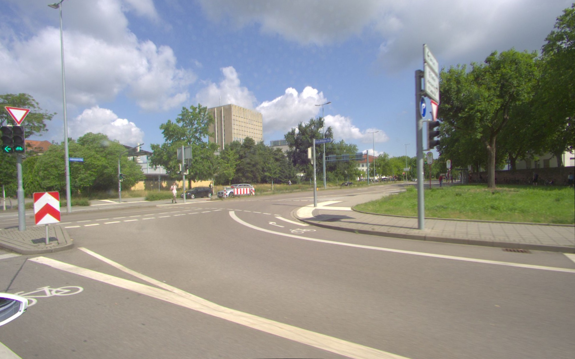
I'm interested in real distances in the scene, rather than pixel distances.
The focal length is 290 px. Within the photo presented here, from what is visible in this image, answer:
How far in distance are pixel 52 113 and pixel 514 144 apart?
7203 centimetres

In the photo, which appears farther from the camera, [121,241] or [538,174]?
[538,174]

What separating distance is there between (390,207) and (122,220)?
11.3 m

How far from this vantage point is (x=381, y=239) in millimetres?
8161

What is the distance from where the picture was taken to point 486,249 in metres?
6.95

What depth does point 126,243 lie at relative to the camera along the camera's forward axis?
25.6 ft

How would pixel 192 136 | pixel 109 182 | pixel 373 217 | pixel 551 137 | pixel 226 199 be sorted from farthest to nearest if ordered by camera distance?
1. pixel 192 136
2. pixel 109 182
3. pixel 551 137
4. pixel 226 199
5. pixel 373 217

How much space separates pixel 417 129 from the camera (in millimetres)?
8834

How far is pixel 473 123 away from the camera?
2204 cm

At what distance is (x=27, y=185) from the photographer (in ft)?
141

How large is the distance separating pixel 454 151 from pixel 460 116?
38.4 metres

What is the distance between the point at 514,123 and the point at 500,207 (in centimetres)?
3995

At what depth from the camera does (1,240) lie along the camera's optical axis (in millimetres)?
7621

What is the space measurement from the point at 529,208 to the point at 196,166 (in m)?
43.3

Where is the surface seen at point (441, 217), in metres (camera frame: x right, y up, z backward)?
(5.47, -1.12, -10.48)

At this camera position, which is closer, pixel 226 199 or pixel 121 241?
pixel 121 241

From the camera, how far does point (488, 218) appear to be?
9.85 meters

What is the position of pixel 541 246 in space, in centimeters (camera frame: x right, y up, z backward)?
(578, -136, -670)

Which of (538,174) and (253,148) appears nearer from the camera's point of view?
(538,174)

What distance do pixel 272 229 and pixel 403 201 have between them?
8.12 meters

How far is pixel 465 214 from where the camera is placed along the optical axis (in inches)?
428

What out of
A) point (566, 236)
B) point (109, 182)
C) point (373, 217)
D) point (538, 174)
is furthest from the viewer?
point (109, 182)

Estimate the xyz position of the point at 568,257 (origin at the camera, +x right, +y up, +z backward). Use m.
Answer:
(5.81, -1.44, -6.10)
